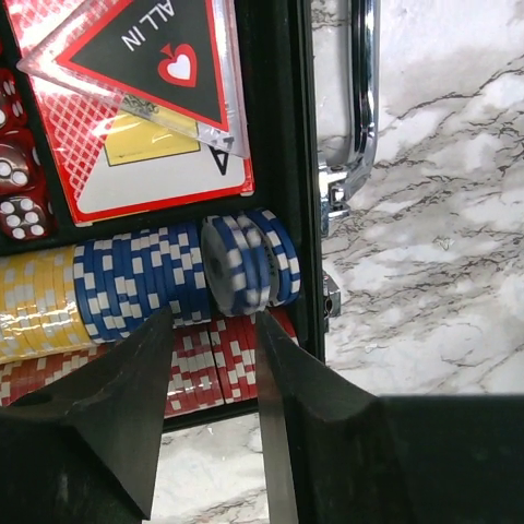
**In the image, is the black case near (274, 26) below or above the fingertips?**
The black case near (274, 26) appears above the fingertips in the image.

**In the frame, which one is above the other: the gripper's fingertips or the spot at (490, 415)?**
In the frame, the gripper's fingertips are above the spot at (490, 415).

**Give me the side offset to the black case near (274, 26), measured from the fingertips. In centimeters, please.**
1.8 cm right or so.

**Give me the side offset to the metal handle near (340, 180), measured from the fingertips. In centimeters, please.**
4.6 cm right or so.

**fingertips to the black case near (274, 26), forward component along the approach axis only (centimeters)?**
About 4.9 cm.

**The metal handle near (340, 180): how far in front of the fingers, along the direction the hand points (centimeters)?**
I'd say 4.3 cm.

